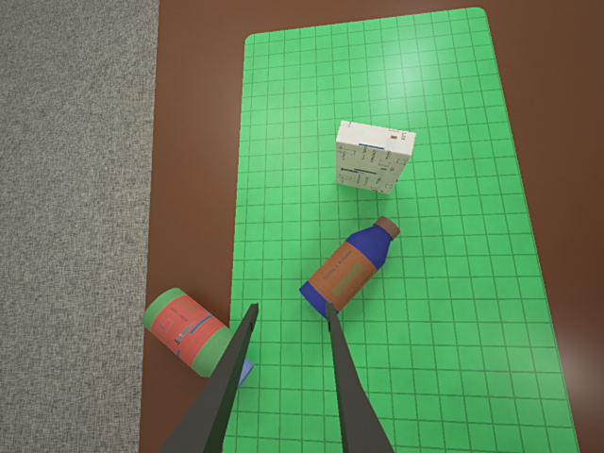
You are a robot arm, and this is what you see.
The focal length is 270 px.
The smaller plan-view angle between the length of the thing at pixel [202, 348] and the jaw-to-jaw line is 34°.
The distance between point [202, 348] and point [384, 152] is 275 mm.
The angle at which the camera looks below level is 75°.
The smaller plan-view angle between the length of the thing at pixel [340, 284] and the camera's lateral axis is 45°.
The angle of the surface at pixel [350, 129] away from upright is 90°.
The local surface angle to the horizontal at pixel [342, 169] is 90°.
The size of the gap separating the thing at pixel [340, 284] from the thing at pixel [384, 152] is 40 mm.
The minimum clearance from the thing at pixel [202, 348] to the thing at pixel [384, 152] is 228 mm.
